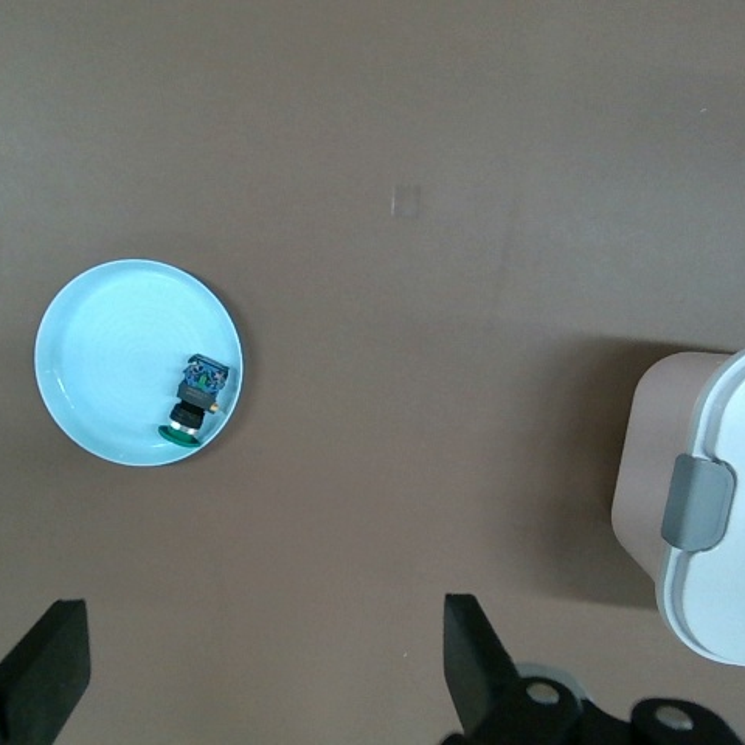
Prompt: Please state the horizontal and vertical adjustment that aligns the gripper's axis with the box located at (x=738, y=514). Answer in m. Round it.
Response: Right 0.30 m and down 0.05 m

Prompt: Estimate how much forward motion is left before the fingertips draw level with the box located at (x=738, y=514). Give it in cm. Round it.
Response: 24 cm

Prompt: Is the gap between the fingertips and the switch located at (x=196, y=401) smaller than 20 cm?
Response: No

